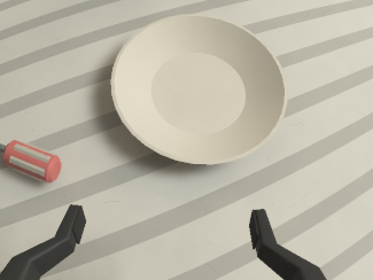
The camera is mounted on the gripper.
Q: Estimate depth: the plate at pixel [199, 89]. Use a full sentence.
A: From the viewpoint of this photo, the plate at pixel [199, 89] is 300mm away.
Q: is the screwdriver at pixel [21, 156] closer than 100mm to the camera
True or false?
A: false
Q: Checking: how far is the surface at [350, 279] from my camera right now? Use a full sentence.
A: In this image, the depth of the surface at [350, 279] is roughly 243mm.
